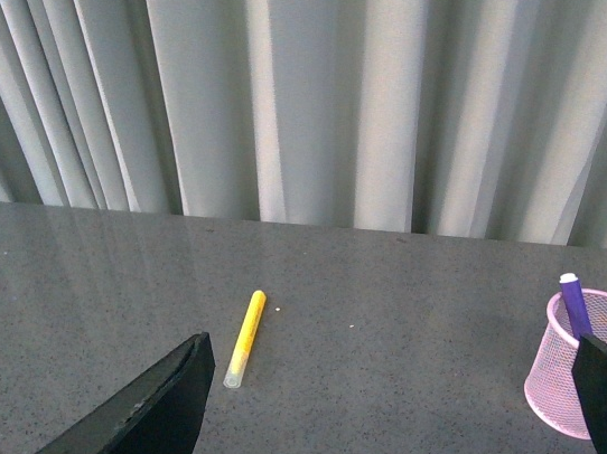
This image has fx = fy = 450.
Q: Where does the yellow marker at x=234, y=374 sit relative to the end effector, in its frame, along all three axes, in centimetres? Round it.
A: The gripper-frame move from the fingertips to the yellow marker is 11 cm left, 23 cm down and 23 cm forward.
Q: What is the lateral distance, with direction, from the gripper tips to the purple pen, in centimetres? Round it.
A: The horizontal offset in the image from the tool tip to the purple pen is 18 cm right.
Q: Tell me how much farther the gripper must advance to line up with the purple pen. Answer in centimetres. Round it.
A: In the pointing direction, the distance still to close between the jaws and the purple pen is 23 cm.
